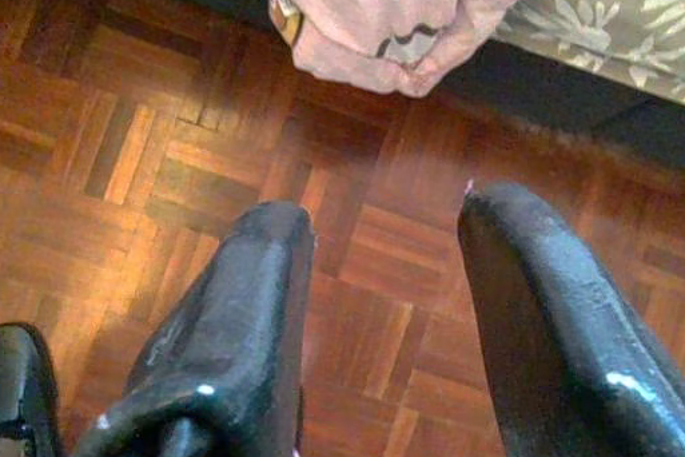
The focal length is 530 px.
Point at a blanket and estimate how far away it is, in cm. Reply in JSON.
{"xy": [378, 6], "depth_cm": 42.1}
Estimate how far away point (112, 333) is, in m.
0.66
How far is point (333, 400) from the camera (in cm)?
70.6
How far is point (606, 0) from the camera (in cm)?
44.0
